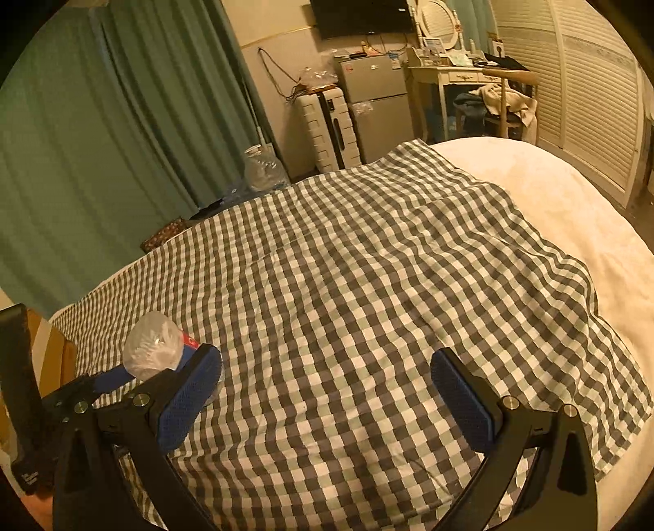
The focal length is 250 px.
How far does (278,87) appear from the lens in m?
1.387

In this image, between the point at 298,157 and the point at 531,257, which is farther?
the point at 298,157

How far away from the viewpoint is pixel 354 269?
244 millimetres

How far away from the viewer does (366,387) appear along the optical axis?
0.175 meters

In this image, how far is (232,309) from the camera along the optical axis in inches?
10.43

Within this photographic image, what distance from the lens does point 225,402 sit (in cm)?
19.5

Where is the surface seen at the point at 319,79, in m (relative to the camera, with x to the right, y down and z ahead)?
(-0.047, -1.146, 1.164)

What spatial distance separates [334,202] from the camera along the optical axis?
339 mm

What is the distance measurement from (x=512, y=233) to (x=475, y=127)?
4.931 ft

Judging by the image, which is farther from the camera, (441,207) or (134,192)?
(134,192)

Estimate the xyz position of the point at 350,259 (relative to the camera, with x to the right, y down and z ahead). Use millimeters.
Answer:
(24, -14, 256)

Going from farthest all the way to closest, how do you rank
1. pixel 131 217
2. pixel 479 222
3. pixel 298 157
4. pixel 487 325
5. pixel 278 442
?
pixel 298 157
pixel 131 217
pixel 479 222
pixel 487 325
pixel 278 442

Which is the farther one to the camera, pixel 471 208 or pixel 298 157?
pixel 298 157

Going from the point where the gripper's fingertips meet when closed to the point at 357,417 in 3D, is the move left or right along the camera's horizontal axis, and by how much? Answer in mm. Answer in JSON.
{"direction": "right", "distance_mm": 21}

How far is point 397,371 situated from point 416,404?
31 mm

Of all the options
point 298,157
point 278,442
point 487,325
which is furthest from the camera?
point 298,157

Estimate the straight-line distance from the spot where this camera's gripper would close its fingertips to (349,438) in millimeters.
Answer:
88

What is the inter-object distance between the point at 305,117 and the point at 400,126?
0.619 meters

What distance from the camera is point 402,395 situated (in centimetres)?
16.7

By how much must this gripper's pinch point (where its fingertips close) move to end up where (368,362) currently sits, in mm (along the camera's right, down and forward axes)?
(31, 34, 59)

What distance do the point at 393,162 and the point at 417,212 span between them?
146mm

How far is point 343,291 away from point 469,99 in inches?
61.50

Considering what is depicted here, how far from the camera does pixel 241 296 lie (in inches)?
10.81

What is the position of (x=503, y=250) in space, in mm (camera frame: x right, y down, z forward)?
(179, -23, 210)

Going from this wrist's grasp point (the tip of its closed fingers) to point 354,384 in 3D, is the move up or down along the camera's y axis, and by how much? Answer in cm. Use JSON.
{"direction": "down", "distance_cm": 4.9}

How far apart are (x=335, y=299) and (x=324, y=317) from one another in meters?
0.021

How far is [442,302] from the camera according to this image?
0.205m
